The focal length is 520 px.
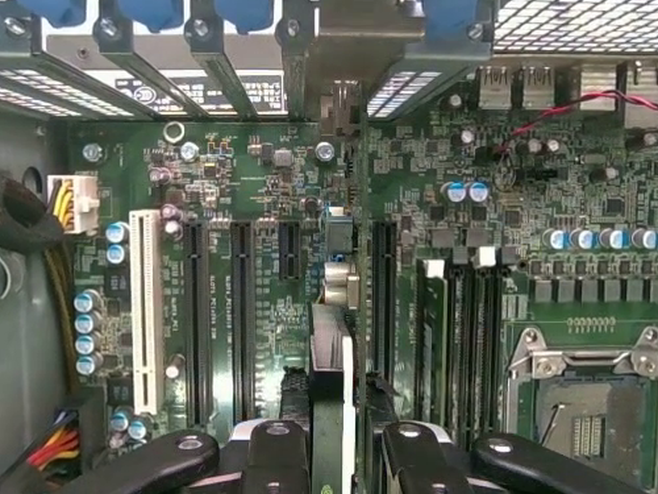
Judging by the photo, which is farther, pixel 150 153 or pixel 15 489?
pixel 150 153

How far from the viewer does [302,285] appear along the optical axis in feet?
0.753

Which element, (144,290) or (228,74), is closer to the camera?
(228,74)

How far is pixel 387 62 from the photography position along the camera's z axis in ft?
0.411

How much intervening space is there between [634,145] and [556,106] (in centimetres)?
4.2

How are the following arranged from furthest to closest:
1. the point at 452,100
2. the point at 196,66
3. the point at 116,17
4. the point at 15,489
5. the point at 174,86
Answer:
the point at 452,100, the point at 15,489, the point at 174,86, the point at 196,66, the point at 116,17

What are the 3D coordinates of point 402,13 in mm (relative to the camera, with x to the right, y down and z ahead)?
(16, -51, 112)

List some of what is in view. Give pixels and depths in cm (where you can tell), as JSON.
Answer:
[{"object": "gpu", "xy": [333, 348]}, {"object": "motherboard", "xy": [245, 190], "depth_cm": 22.4}]

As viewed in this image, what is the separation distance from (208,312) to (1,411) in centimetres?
8.5

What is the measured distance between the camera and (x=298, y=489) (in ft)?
0.278

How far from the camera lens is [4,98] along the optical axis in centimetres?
16.0

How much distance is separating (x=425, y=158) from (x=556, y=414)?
0.131 meters

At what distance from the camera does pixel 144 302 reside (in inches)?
8.50

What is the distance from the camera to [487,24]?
116 millimetres

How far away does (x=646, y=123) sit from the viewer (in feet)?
0.659

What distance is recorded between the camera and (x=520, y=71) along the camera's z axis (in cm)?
20.9

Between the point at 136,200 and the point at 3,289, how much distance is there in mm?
63

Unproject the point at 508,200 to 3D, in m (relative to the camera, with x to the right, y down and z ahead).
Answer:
(0.079, -0.020, 0.231)
